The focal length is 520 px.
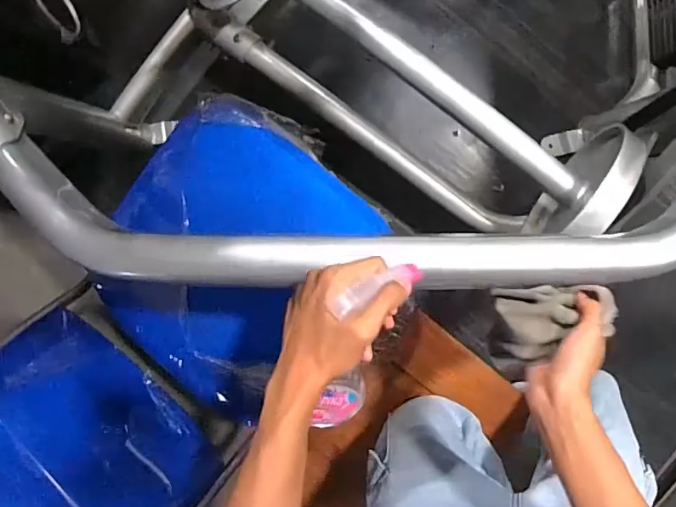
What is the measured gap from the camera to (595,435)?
37.4 centimetres

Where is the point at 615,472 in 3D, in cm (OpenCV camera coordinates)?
(21.6, 18.5, 35.6)

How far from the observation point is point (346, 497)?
88.3cm

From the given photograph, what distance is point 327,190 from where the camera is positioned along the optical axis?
0.71 metres

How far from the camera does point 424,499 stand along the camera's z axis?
22.16 inches

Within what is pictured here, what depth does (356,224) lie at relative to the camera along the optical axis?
2.386 ft

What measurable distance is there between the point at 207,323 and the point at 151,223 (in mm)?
160

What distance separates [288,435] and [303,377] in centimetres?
4.5

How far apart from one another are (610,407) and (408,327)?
0.35 meters

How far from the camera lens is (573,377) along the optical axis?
40.0 cm

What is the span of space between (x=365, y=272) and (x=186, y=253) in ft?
0.76

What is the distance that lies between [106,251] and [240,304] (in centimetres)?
19.6

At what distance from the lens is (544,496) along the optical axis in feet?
1.74

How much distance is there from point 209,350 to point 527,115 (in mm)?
831

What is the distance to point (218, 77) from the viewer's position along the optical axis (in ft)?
3.75

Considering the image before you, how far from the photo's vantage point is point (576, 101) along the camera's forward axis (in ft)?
3.52

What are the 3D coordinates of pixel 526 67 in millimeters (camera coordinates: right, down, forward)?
(416, -424, 1074)

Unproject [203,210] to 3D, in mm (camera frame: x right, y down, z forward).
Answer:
(-186, -56, 702)
